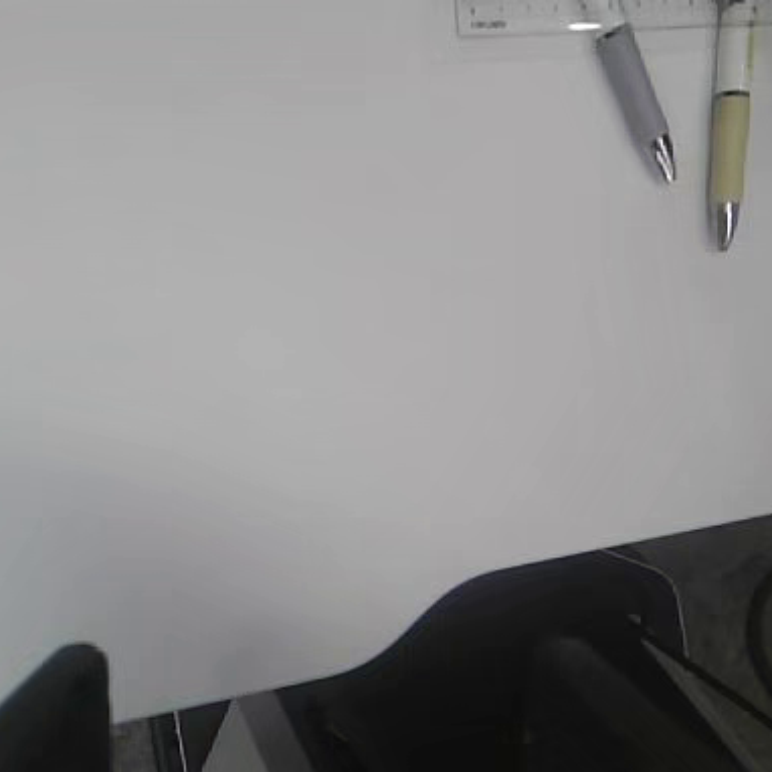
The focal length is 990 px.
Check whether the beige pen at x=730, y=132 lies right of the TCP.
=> Yes
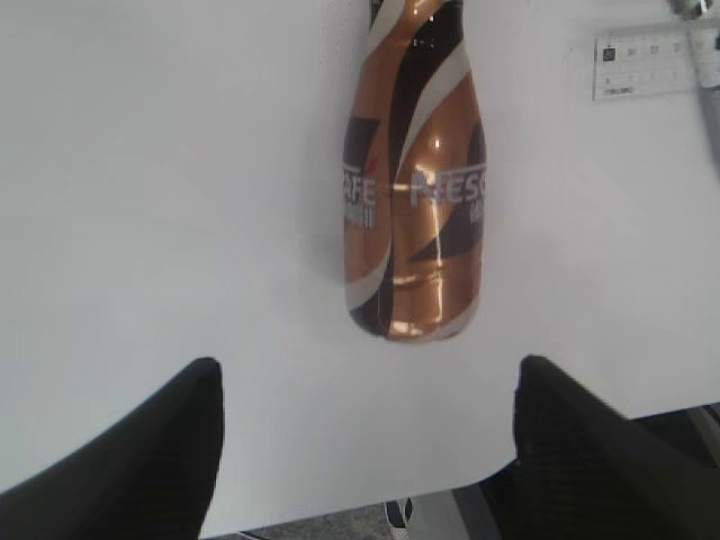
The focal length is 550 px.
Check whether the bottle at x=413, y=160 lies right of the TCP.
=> Yes
